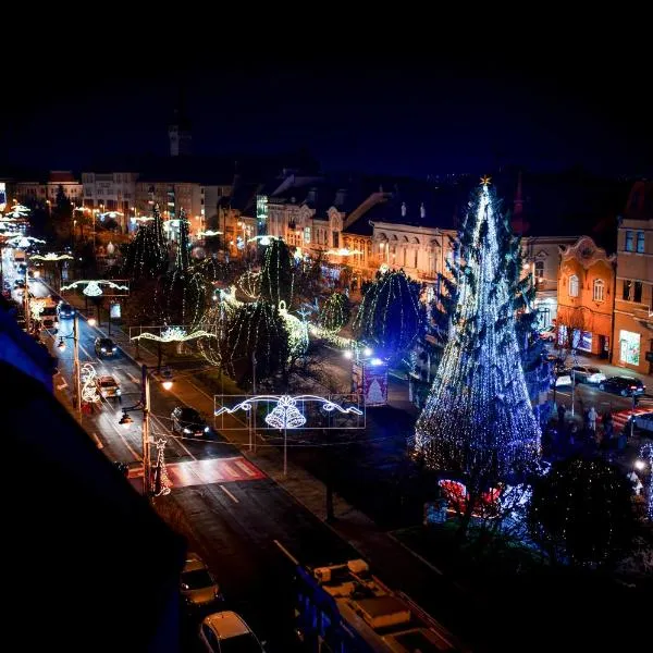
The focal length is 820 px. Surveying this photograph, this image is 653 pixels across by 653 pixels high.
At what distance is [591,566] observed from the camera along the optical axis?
23.5 metres

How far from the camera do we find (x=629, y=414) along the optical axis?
1594 inches

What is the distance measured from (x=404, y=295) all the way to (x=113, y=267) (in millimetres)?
36177

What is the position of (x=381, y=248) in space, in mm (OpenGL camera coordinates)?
(4977, 7047, -73875)

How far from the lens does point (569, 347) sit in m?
53.5

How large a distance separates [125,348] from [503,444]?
36.9 m

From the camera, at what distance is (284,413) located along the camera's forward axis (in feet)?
103

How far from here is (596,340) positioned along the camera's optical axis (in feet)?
177

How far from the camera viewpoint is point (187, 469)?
32.4 meters

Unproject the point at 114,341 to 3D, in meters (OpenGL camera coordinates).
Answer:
(-15.60, -1.08, -60.12)

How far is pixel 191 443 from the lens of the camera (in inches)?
1420

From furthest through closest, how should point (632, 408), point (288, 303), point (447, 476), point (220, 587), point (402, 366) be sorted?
point (288, 303)
point (402, 366)
point (632, 408)
point (447, 476)
point (220, 587)

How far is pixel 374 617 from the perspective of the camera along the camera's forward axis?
54.3 ft

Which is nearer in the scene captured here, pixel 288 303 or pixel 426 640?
pixel 426 640

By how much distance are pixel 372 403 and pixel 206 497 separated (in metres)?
12.7

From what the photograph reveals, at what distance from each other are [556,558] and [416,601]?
15.1ft

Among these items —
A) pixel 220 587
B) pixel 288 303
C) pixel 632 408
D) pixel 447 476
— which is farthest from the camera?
pixel 288 303

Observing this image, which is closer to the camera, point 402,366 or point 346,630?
point 346,630

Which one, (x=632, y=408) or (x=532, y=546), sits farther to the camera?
(x=632, y=408)

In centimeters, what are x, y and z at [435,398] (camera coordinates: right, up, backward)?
(377, -250, -2812)

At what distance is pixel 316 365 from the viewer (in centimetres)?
4691

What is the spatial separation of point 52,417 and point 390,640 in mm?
11681

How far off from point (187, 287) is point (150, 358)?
5334 millimetres
